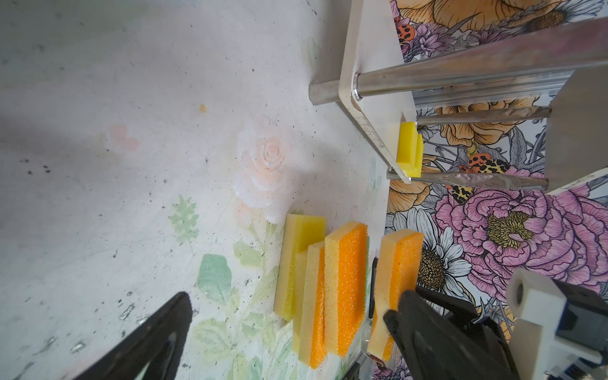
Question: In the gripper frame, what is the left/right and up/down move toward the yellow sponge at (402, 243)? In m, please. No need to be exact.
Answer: right 0.10 m, down 0.05 m

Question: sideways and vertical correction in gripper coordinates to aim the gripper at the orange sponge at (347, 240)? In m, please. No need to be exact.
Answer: right 0.05 m, down 0.05 m

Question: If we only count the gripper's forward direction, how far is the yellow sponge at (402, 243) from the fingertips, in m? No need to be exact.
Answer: about 0.09 m

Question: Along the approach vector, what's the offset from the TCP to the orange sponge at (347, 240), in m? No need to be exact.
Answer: about 0.10 m

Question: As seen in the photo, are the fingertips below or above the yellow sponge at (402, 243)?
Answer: below

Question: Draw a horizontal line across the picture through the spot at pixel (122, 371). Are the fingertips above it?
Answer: yes

